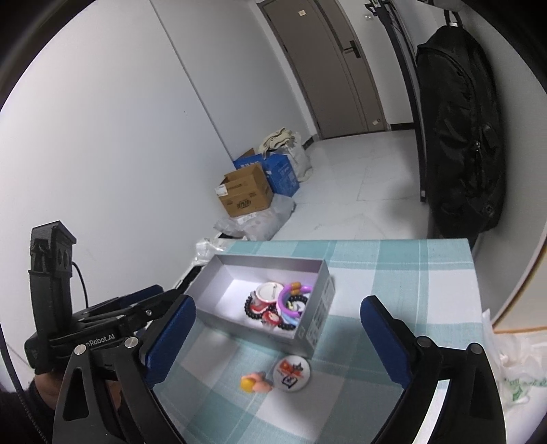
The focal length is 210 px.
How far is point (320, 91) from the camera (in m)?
1.924
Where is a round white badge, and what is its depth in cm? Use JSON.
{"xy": [291, 372], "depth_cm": 19.0}
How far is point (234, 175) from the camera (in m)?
1.220
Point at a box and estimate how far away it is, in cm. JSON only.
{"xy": [221, 289], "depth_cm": 33.0}
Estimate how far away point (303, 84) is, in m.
1.941
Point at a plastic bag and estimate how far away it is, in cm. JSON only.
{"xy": [261, 225], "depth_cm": 110.2}
